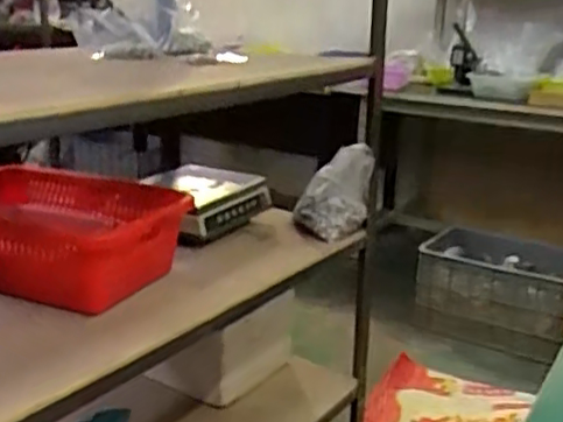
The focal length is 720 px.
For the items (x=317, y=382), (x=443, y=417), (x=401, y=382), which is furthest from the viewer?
(x=401, y=382)

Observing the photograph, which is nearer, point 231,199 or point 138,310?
point 138,310

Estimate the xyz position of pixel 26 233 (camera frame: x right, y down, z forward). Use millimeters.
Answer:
(-432, 38, 1206)

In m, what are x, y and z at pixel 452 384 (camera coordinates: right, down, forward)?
(0.477, 0.483, 2.039)

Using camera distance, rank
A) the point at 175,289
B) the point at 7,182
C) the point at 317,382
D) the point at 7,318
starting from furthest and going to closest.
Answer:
the point at 317,382 > the point at 7,182 > the point at 175,289 > the point at 7,318

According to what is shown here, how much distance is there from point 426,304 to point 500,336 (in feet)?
0.894

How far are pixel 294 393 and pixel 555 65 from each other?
1.339m

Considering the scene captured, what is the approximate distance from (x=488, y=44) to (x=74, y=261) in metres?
1.722

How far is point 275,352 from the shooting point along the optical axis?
1.690 meters

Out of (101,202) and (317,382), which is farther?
(317,382)

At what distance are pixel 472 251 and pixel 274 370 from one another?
3.328 ft

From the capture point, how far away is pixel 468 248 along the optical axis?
95.98 inches

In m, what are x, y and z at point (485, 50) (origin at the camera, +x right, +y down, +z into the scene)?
(0.665, -0.523, 2.387)

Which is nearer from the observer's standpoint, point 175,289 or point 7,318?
point 7,318

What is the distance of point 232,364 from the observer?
5.363 feet

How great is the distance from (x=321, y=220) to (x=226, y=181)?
0.270 m

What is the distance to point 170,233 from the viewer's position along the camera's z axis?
132.9 centimetres

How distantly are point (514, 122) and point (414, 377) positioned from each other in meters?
0.950

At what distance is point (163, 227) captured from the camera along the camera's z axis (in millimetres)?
1341

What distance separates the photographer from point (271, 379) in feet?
5.616

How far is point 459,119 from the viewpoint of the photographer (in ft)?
8.239

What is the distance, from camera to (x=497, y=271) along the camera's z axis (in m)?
2.201

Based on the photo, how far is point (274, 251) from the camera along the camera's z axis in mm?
1519
